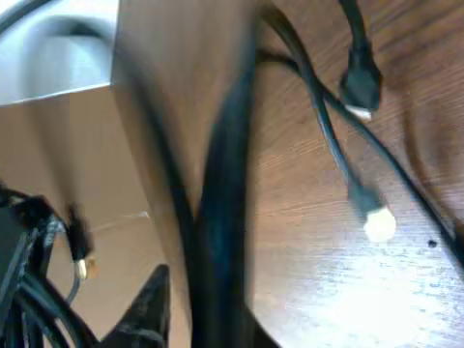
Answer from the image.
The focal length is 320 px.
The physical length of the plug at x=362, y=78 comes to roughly 2 inches.
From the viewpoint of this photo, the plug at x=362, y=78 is 8 inches away.
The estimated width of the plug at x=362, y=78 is 1 inch.
